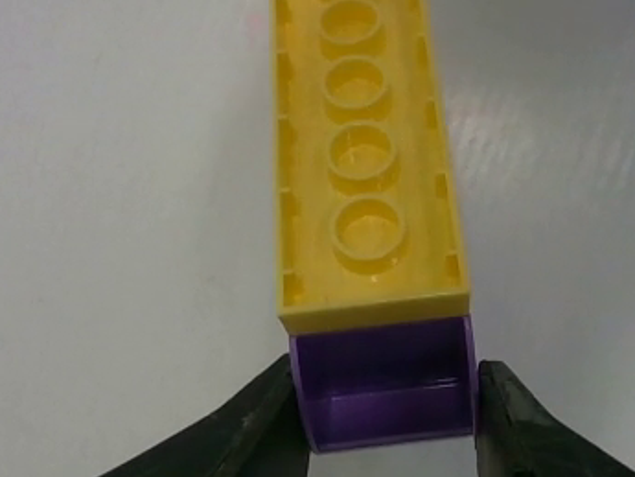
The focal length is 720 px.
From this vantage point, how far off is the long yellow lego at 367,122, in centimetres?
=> approximately 13.3 centimetres
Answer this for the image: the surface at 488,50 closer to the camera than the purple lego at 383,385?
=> no
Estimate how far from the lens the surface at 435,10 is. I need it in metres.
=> approximately 0.197 metres
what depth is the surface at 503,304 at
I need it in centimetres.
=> approximately 19.3 centimetres
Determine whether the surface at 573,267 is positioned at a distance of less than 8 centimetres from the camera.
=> no
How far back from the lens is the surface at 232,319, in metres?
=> approximately 0.210 metres
